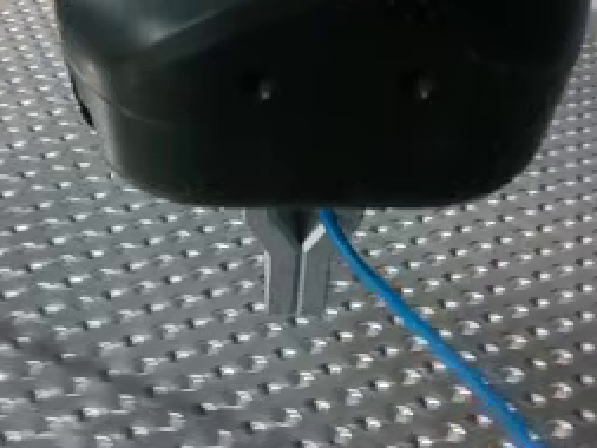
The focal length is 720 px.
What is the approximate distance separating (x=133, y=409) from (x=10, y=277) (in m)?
0.091

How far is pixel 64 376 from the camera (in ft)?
0.892

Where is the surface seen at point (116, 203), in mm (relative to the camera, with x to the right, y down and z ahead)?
(-92, -10, 357)

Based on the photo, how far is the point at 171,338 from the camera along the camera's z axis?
0.295 m

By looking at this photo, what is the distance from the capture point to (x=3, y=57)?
45.5 cm

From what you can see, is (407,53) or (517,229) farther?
(517,229)

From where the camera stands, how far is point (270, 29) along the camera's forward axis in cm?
7.5

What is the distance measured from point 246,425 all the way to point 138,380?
47 millimetres

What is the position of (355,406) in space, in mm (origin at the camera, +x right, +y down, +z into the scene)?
(22, 72, 281)

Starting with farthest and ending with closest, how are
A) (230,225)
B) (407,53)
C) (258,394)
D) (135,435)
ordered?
(230,225)
(258,394)
(135,435)
(407,53)

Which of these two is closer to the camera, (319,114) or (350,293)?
(319,114)

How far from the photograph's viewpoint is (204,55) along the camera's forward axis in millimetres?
77

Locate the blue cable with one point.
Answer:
(428, 345)

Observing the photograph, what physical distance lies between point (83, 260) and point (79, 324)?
0.039 m

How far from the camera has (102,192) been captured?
363mm

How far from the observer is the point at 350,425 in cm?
27.4

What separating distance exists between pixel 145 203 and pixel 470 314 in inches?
6.55

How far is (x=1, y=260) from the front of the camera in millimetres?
315
